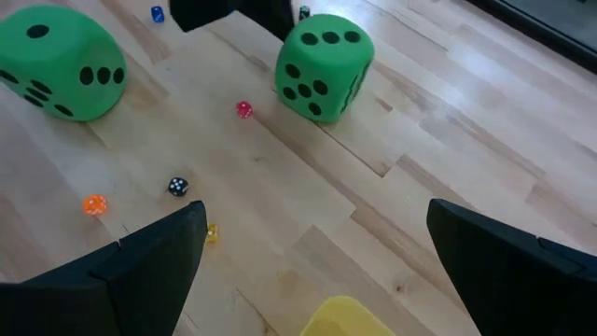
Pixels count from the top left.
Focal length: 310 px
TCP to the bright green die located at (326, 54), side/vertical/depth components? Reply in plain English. Travel 1.5 centimetres to the right, 5.3 centimetres up and 18.7 centimetres forward.
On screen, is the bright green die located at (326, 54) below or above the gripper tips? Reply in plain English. The bright green die located at (326, 54) appears above the gripper tips in the image.
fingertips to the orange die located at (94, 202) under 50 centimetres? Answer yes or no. Yes
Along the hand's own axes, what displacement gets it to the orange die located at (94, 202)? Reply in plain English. In the gripper's frame, the offset from the fingertips to the orange die located at (94, 202) is 19.2 centimetres to the left, 6.9 centimetres down and 14.5 centimetres forward.
